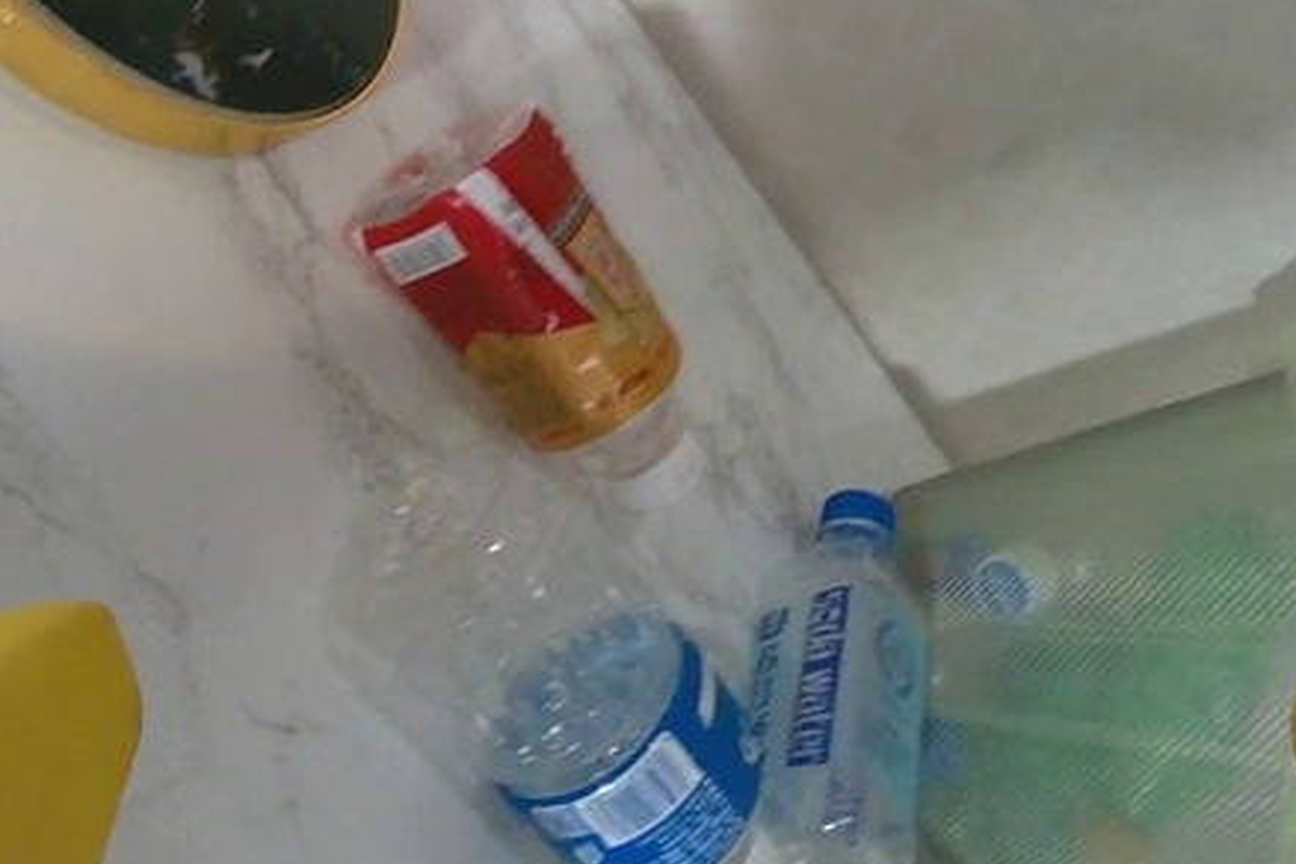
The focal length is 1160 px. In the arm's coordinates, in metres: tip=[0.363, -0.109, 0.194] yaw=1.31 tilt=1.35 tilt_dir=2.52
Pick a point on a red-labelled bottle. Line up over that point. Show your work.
Red-labelled bottle: at (507, 282)
Spot straight below the gripper: left of the picture
Error right in the picture ≈ 0.102 m
Error up in the picture ≈ 0.161 m
Picture right, in the arm's axes = (cos(yaw), sin(yaw)) = (cos(1.31), sin(1.31)) = (0.258, 0.966)
Picture up, in the arm's axes = (-sin(yaw), cos(yaw)) = (-0.966, 0.258)
Move = error right × picture right + error up × picture up = 0.102 × (0.258, 0.966) + 0.161 × (-0.966, 0.258) = (-0.129, 0.140) m
New position = tip + move = (0.363, -0.109) + (-0.129, 0.140) = (0.234, 0.031) m
Length of the move = √((-0.129)² + 0.140²) = 0.190 m
Lined up already (within 0.02 m)? 0.190 ≥ 0.02, so no
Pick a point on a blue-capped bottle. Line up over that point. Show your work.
Blue-capped bottle: at (832, 676)
Spot straight below the gripper: left of the picture
Error right in the picture ≈ 0.289 m
Error up in the picture ≈ 0.108 m
Picture right, in the arm's axes = (cos(yaw), sin(yaw)) = (cos(1.31), sin(1.31)) = (0.258, 0.966)
Picture up, in the arm's axes = (-sin(yaw), cos(yaw)) = (-0.966, 0.258)
Move = error right × picture right + error up × picture up = 0.289 × (0.258, 0.966) + 0.108 × (-0.966, 0.258) = (-0.030, 0.307) m
New position = tip + move = (0.363, -0.109) + (-0.030, 0.307) = (0.333, 0.198) m
Length of the move = √((-0.030)² + 0.307²) = 0.308 m
Lined up already (within 0.02 m)? 0.308 ≥ 0.02, so no
